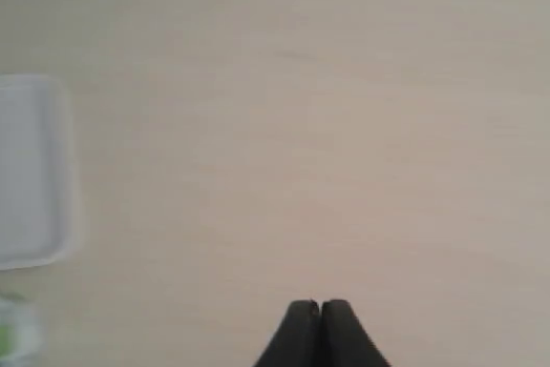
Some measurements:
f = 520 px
**which way to nudge the arm for the bottle, left or right
Answer in a sentence.**
To bring the tool in line with the bottle, nudge it left.

**fingertips to the bottle, forward component along the gripper's pointing direction only? Answer in a sentence.**
The forward distance from the fingertips along the gripper's axis to the bottle is 23.0 centimetres.

**To point my fingers straight at the bottle, up or down in my image? Answer in a sentence.**
To face the bottle head-on, the arm should shift in its camera frame down.

